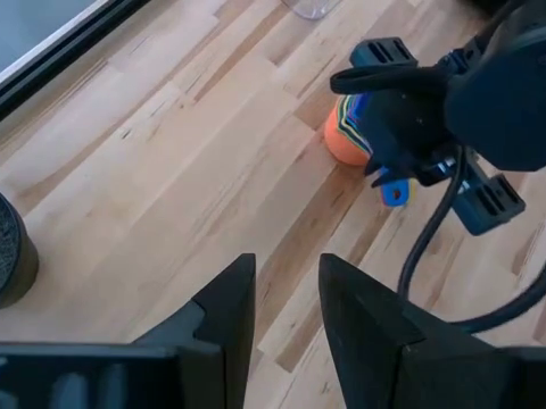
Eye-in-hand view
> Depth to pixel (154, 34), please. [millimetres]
460mm
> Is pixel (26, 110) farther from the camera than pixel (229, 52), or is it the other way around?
pixel (229, 52)
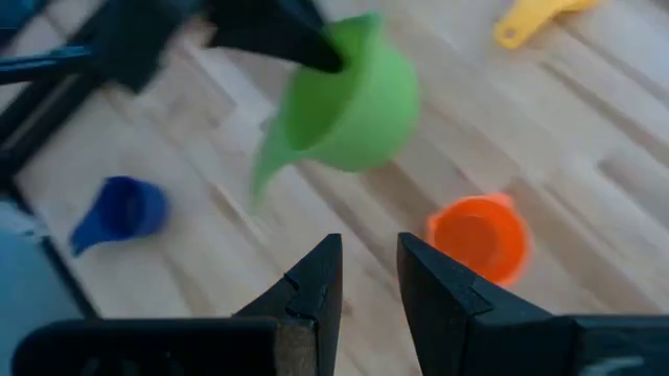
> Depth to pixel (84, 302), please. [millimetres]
445mm
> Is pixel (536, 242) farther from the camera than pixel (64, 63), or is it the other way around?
pixel (64, 63)
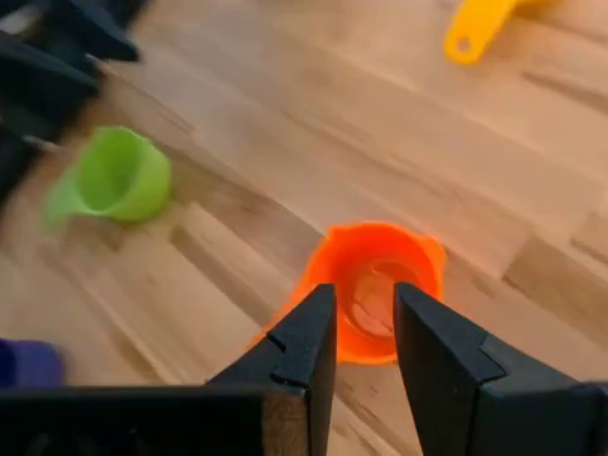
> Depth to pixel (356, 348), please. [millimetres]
251mm
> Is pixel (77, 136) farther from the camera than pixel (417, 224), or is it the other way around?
pixel (77, 136)
